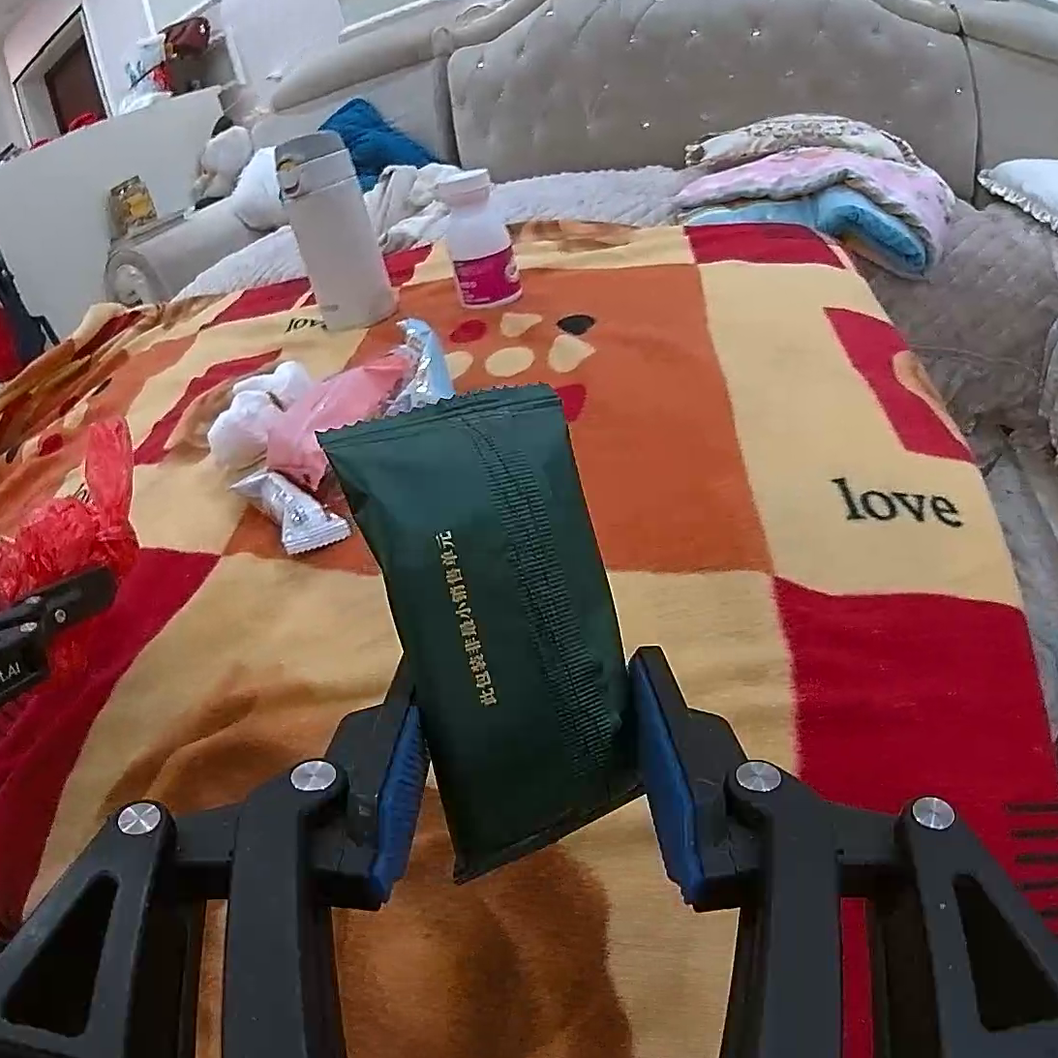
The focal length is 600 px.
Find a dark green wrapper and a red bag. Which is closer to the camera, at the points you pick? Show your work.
Dark green wrapper: at (492, 589), depth ≈ 10.4 cm
Red bag: at (70, 521), depth ≈ 20.4 cm
Comparison: 10.4 < 20.4
Closer to the camera: dark green wrapper
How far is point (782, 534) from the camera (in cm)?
20.6
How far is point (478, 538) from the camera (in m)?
0.105
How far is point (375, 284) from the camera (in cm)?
45.9
